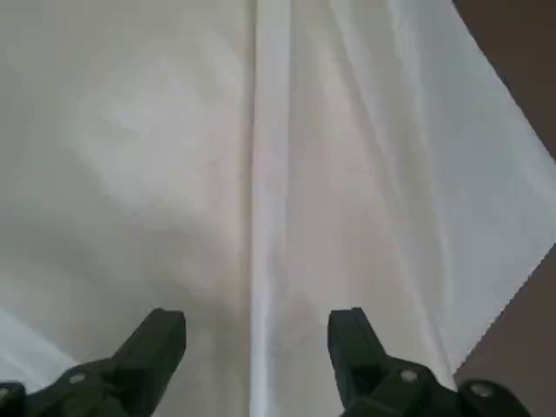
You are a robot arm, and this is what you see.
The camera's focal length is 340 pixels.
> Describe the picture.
Two black gripper fingers are over a creased white cloth, with a brown surface showing at the right.
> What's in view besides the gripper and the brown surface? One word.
Cloth
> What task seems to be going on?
Handling or folding a cloth
> How far back from the lens is the spot at pixel (533, 384), in cm? Format: JSON
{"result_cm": 29.7}
